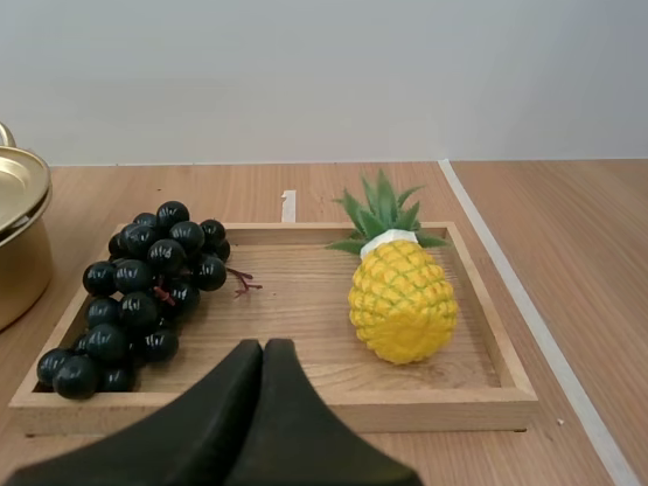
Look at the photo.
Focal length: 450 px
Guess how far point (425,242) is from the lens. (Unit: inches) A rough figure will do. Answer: ~12 in.
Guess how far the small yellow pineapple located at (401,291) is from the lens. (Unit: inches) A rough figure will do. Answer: ~9 in.
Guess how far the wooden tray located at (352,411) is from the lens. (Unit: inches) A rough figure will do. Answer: ~9 in.
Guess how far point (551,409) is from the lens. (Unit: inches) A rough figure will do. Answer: ~10 in.
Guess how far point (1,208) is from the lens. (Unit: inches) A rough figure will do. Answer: ~11 in.
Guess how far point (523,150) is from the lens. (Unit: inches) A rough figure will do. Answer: ~19 in.
